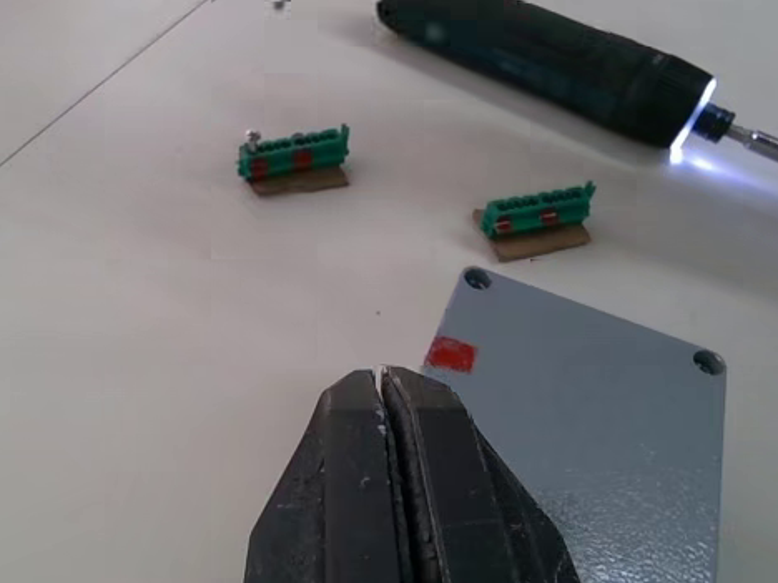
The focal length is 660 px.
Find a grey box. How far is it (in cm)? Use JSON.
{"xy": [600, 406], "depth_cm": 15.6}
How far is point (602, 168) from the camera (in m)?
0.300
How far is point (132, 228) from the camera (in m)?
0.252
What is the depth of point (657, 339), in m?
0.170
